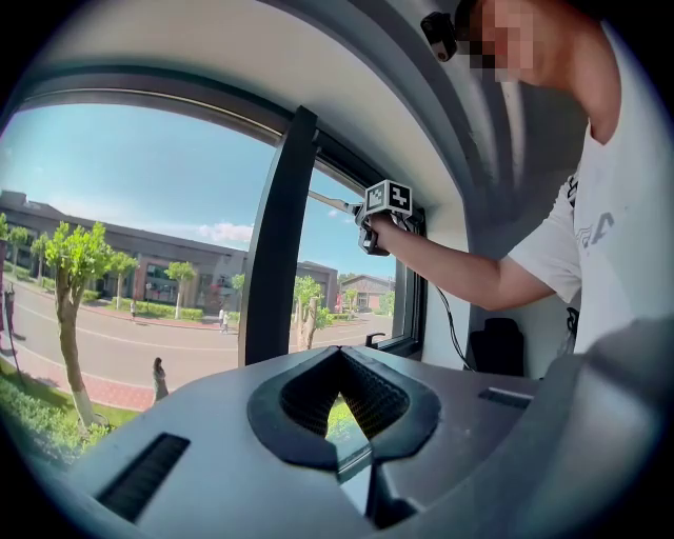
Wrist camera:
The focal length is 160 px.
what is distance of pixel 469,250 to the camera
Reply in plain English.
The distance from the camera to pixel 469,250 is 0.758 m.
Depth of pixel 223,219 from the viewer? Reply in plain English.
Pixel 223,219 has a depth from the camera of 0.377 m.
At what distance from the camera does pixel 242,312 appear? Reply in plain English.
The camera depth at pixel 242,312 is 0.342 m.
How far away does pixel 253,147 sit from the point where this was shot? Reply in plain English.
Along the camera's viewing axis, pixel 253,147 is 0.418 m out.
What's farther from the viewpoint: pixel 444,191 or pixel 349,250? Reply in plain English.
Of pixel 444,191 and pixel 349,250, the one sitting further away is pixel 444,191.
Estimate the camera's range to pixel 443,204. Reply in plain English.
In this image, the depth of pixel 443,204 is roughly 0.898 m.
